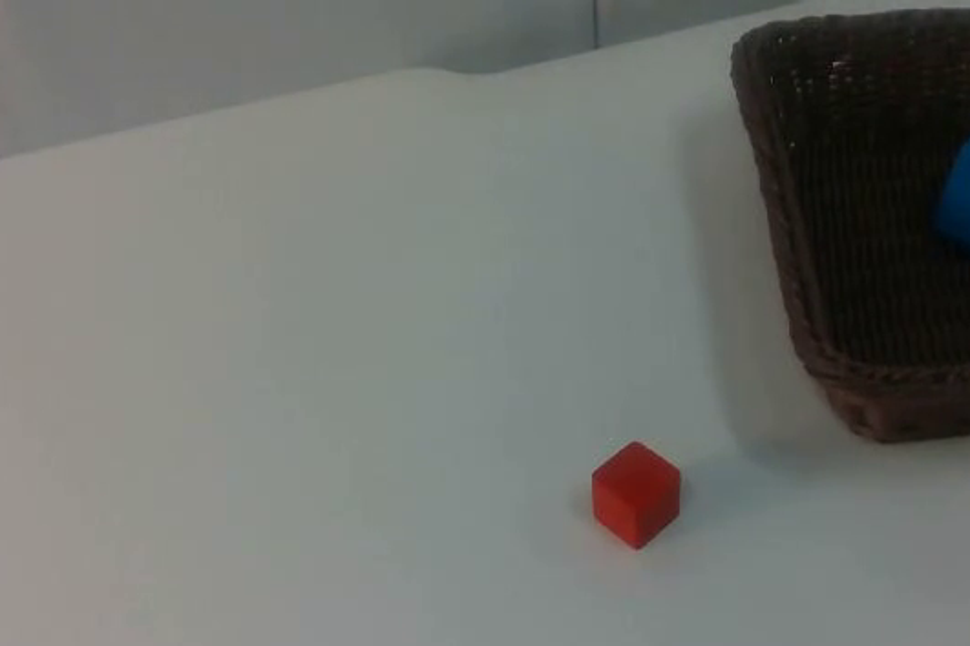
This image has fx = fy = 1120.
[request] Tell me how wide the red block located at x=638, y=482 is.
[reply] 39 mm
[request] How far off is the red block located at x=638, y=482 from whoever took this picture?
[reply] 474 mm
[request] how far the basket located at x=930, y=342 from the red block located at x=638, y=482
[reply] 178 mm
